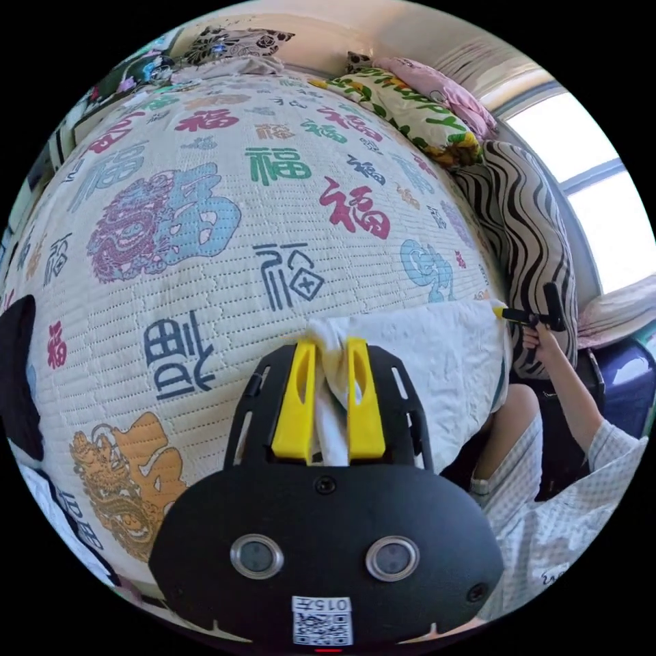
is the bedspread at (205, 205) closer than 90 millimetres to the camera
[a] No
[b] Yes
[a] No
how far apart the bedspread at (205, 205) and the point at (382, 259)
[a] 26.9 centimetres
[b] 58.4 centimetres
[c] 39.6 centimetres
[a] 26.9 centimetres
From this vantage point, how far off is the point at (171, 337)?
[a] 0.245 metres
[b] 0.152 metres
[b] 0.152 metres
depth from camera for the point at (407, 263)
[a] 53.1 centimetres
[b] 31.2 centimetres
[b] 31.2 centimetres
